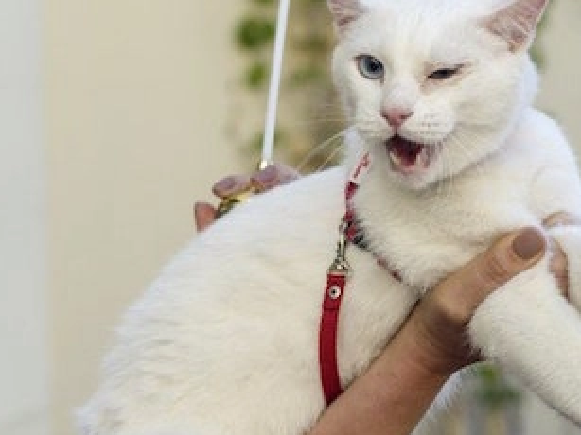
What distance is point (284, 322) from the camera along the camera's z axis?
216 cm

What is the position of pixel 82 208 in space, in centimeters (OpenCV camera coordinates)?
(-46, -2, 450)

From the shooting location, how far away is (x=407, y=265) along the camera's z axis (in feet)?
7.09

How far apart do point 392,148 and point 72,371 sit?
8.04ft

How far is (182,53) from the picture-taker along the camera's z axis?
15.8 ft

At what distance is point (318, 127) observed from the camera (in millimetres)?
5005

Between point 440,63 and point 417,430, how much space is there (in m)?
0.41

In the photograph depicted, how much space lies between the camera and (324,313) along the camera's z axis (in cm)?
216

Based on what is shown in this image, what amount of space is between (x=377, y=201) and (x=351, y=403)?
221mm

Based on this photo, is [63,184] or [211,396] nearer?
[211,396]

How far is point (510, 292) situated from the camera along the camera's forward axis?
207cm

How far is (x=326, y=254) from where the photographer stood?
7.16 feet

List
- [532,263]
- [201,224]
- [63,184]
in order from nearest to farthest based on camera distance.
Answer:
1. [532,263]
2. [201,224]
3. [63,184]

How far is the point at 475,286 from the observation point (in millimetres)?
2077

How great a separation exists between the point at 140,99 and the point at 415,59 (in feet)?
8.49

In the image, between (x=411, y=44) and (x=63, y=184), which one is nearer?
(x=411, y=44)

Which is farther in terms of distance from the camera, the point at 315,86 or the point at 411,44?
the point at 315,86

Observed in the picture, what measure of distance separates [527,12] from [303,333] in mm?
417

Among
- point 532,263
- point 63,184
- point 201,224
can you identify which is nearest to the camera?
point 532,263

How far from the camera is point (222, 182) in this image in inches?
98.0

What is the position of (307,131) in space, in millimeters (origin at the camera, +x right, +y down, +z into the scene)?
(43, -218, 5118)

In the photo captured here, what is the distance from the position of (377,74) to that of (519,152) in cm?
18

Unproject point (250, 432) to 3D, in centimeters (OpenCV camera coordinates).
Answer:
(-4, 23, 214)
